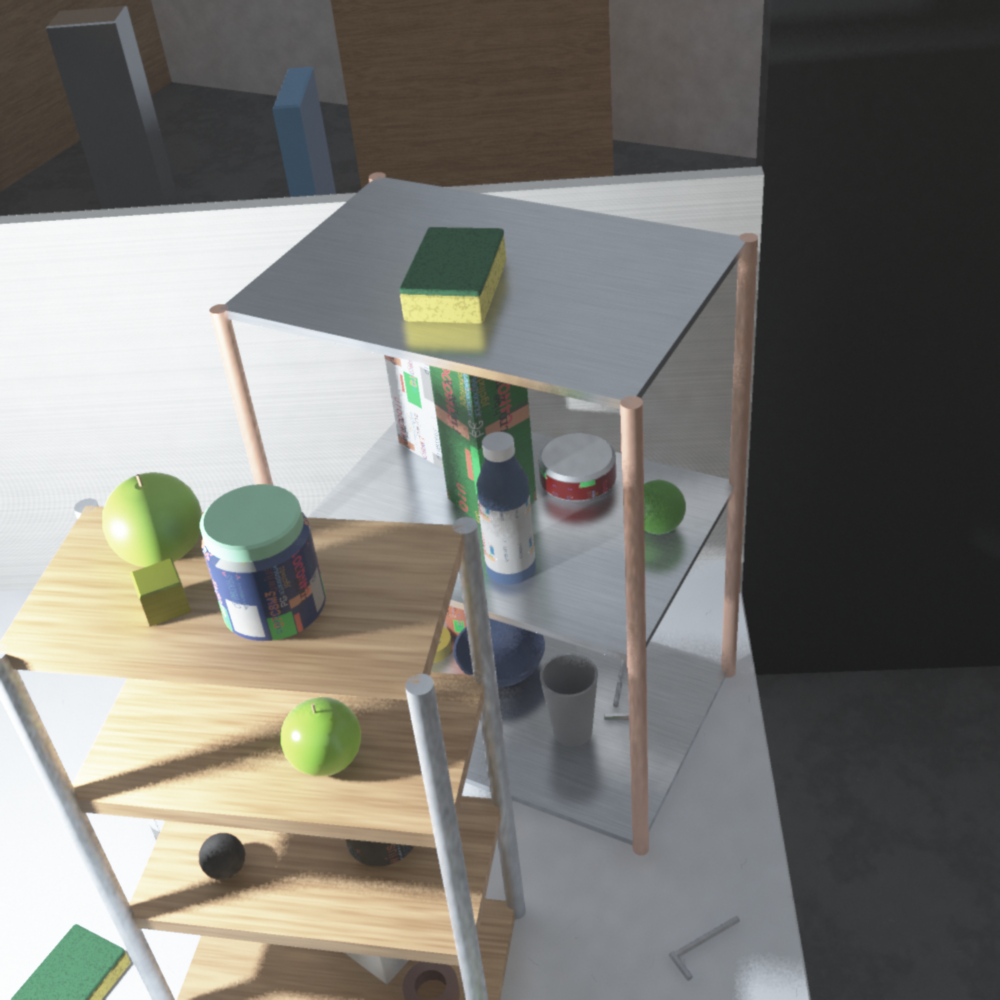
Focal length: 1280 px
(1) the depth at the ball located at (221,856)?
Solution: 3.8 ft
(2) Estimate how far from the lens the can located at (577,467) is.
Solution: 4.5 ft
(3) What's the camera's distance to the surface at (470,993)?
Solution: 3.7 ft
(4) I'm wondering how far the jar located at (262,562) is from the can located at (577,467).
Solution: 1.9 ft
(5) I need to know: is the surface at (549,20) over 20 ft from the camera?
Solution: No
